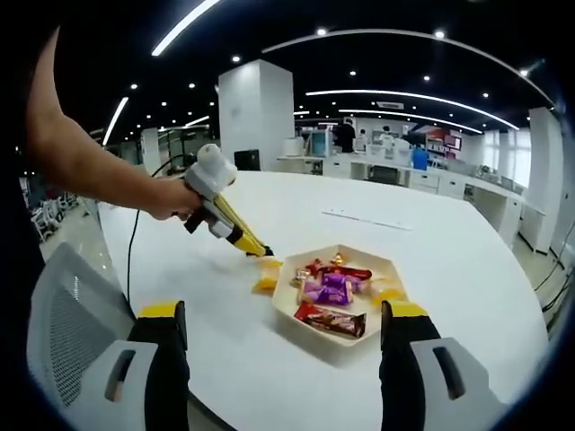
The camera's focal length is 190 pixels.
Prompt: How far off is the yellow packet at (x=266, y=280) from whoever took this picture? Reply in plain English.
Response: The yellow packet at (x=266, y=280) has a depth from the camera of 30.0 centimeters.

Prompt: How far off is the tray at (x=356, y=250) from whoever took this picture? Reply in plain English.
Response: The tray at (x=356, y=250) has a depth from the camera of 34.6 centimeters.

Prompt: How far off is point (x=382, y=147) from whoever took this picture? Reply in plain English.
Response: Point (x=382, y=147) has a depth from the camera of 204.5 centimeters.

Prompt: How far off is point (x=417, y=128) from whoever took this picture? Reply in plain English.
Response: Point (x=417, y=128) has a depth from the camera of 466.0 centimeters.

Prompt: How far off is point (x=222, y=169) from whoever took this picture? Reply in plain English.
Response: Point (x=222, y=169) has a depth from the camera of 28.1 centimeters.

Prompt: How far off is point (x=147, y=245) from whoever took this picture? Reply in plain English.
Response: Point (x=147, y=245) has a depth from the camera of 44.1 centimeters.

